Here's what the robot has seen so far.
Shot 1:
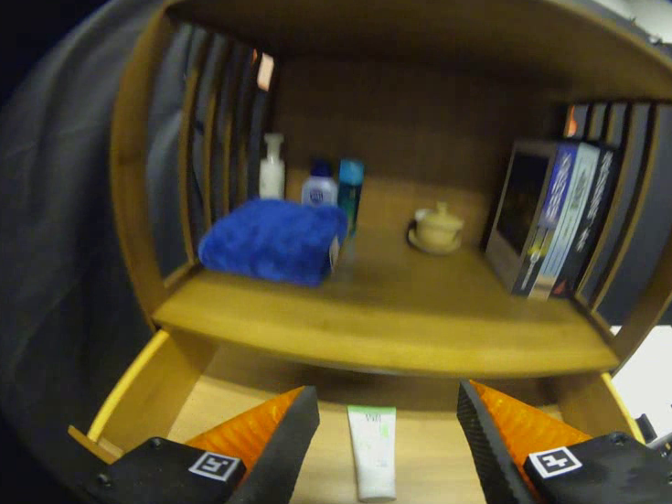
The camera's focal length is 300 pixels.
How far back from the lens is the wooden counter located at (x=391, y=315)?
30.8 cm.
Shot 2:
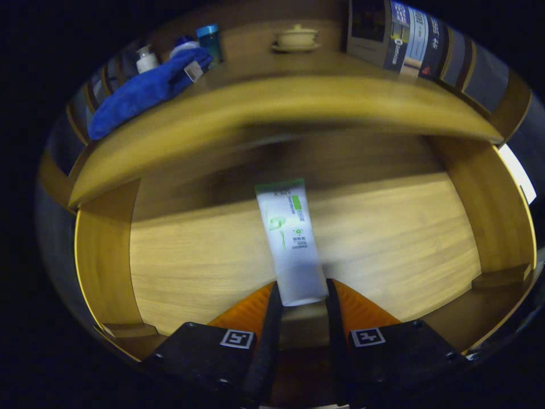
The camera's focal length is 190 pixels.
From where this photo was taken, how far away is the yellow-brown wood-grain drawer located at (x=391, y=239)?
16.5 cm.
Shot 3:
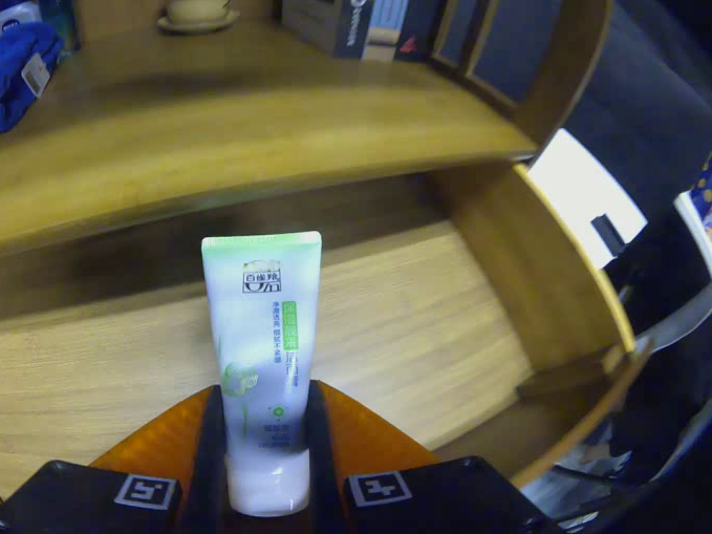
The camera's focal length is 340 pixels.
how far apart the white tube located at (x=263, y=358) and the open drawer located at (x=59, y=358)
27.4 cm.
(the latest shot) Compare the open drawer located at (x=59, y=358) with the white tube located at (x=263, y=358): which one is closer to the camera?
The white tube.
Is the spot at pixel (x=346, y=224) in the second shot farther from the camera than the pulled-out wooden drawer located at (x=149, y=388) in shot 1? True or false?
False.
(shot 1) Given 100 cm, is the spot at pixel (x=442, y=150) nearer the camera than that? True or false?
True.
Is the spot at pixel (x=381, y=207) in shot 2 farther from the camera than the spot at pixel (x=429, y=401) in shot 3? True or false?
False.
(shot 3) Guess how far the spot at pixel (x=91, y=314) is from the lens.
25.3 cm.
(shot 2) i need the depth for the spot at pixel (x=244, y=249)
19.0 cm.
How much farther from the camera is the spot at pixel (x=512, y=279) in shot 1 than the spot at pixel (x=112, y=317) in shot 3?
10.4 cm.
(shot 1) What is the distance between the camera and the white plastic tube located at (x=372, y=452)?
23.7 cm.
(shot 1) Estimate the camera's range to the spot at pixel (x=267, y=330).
27.2 cm.
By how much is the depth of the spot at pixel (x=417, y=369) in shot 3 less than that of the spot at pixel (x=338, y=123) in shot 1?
17.3 cm.
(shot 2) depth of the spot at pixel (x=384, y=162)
20.6 cm.
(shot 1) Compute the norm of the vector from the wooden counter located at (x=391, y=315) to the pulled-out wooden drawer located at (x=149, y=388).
28.0 cm.
